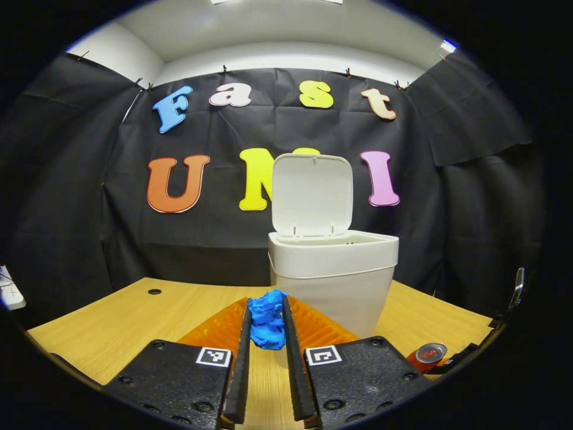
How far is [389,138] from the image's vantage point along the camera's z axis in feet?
2.650

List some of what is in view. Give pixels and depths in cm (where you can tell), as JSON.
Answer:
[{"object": "white desktop bin", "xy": [334, 274], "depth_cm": 21.3}, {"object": "wooden table", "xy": [128, 322], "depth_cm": 27.9}, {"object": "pop can", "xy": [428, 354]}, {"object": "blue crumpled paper", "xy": [265, 321], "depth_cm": 11.9}]

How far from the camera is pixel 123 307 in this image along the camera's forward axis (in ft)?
1.115

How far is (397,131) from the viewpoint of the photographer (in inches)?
31.53

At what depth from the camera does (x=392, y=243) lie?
0.228 metres

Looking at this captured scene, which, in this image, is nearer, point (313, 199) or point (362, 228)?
point (313, 199)

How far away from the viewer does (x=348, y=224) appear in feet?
1.377

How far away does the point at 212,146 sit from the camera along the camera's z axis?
74.2cm

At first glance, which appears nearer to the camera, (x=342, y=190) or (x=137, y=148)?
(x=342, y=190)

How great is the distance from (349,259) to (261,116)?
2.753 feet

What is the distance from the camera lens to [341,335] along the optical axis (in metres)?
0.083

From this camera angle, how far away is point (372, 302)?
23.2 cm

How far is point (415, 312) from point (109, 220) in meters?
1.226

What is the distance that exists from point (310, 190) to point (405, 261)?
65.7cm

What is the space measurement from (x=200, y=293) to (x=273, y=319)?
22.64 inches

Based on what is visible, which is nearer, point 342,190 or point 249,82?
point 342,190

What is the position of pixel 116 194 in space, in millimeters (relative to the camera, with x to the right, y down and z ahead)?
(-746, -111, 591)

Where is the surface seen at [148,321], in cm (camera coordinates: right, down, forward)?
(-35.2, 31.7, 32.5)
